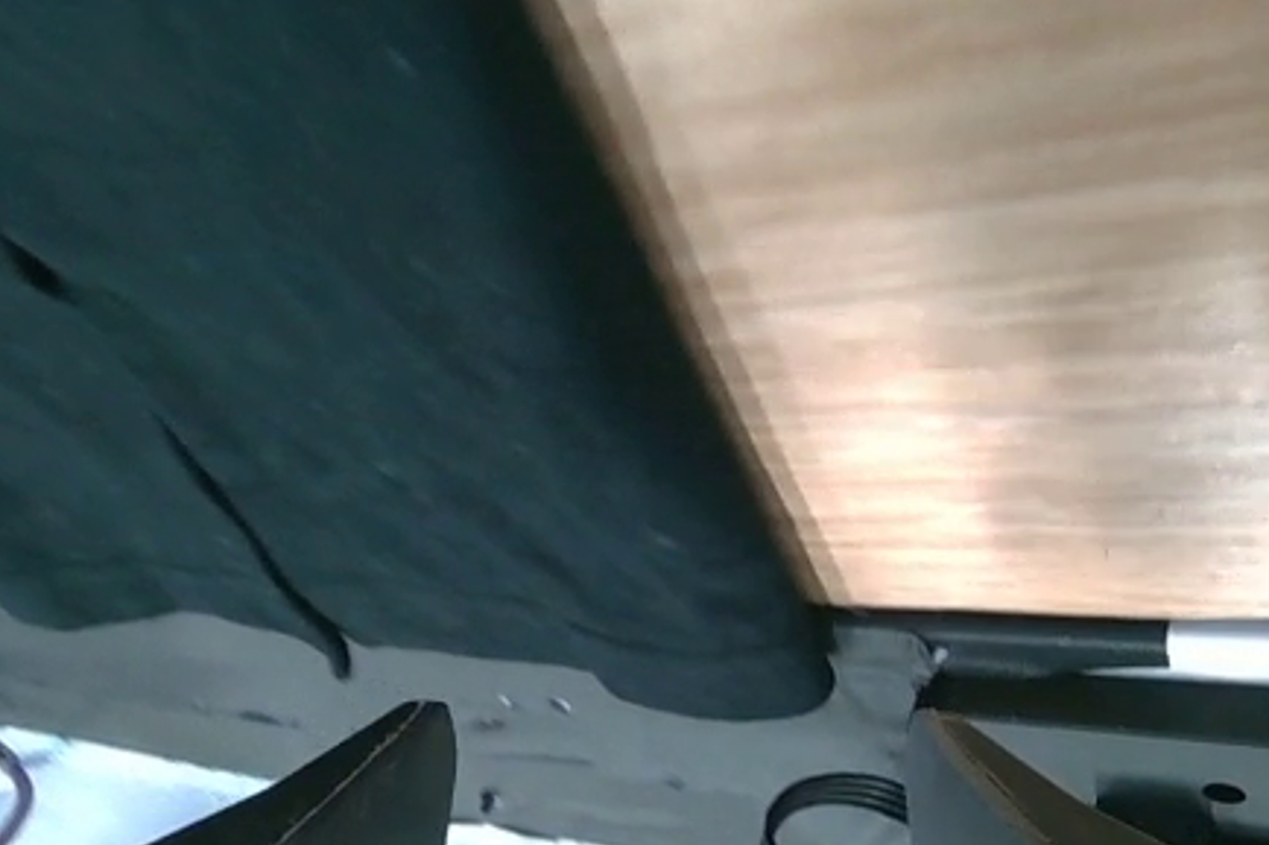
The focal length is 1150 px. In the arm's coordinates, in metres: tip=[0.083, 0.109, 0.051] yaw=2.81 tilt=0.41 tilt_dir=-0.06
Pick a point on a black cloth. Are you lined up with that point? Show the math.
Black cloth: pixel (200, 258)
Where the gripper would land: (785, 477)
Gap right in the image ≈ -0.093 m
Gap up in the image ≈ 0.017 m
Image right, in the arm's axes = (cos(yaw), sin(yaw)) = (cos(2.81), sin(2.81)) = (-0.946, 0.326)
Image up, in the arm's axes = (-sin(yaw), cos(yaw)) = (-0.326, -0.946)
Move = gap right · image right + gap up · image up = -0.093 · (-0.946, 0.326) + 0.017 · (-0.326, -0.946) = (0.082, -0.046) m
New position = tip + move = (0.083, 0.109) + (0.082, -0.046) = (0.165, 0.063) m
Distance to move = √(0.082² + (-0.046)²) = 0.094 m
Lined up (within 0.02 m)? 0.094 ≥ 0.02, so no
